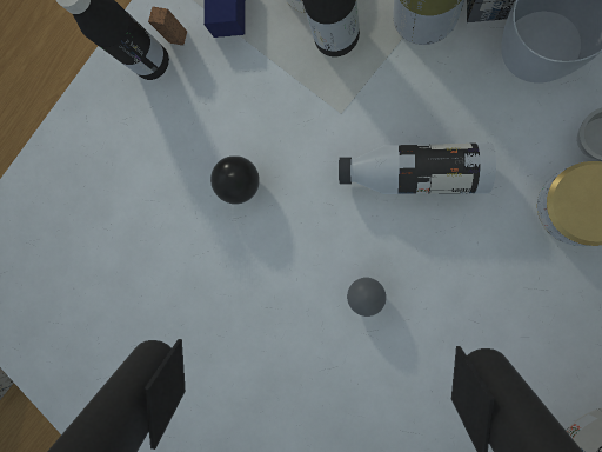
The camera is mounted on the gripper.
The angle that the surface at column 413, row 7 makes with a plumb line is 0 degrees.
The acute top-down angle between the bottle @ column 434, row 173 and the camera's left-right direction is 1 degree.
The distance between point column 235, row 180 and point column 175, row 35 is 21.4 cm.
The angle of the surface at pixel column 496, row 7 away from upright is 0 degrees.
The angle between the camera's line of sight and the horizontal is 79 degrees.
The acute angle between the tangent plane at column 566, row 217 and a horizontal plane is 0 degrees.
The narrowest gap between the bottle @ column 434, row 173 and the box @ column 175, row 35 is 26.1 cm.
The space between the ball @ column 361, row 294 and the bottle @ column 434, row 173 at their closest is 9.4 cm.
